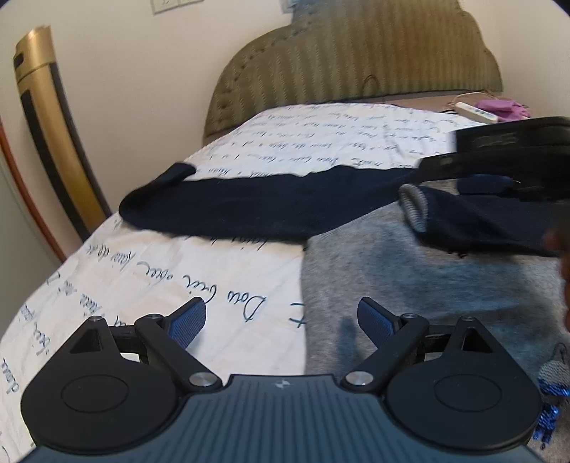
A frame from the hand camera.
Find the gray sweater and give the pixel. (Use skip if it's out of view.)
(409, 285)
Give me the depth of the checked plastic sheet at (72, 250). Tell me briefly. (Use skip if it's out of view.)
skip
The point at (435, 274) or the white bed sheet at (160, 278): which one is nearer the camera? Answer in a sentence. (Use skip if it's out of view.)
Between the point at (435, 274) and the white bed sheet at (160, 278), the one more in the foreground is the point at (435, 274).
